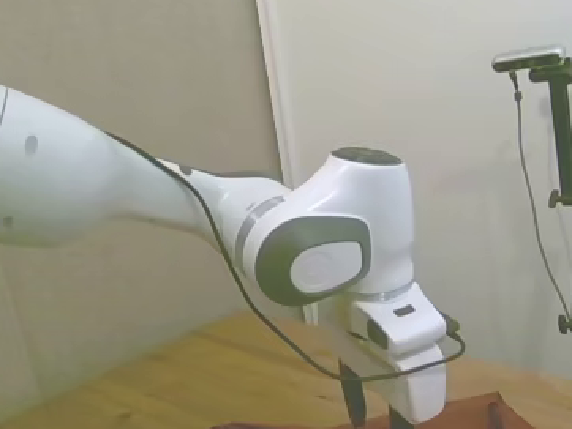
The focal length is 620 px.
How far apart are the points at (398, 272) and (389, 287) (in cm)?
1.8
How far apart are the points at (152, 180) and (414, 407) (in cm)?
31.8
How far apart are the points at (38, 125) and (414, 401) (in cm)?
39.0
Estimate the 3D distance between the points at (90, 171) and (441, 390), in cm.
36.7
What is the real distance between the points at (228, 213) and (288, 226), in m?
0.09
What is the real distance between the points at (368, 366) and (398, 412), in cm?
5.5
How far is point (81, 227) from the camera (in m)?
0.45
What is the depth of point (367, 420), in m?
0.74
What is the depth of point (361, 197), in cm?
55.1
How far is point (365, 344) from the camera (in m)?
0.65
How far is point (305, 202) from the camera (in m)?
0.54
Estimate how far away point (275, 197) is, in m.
0.56
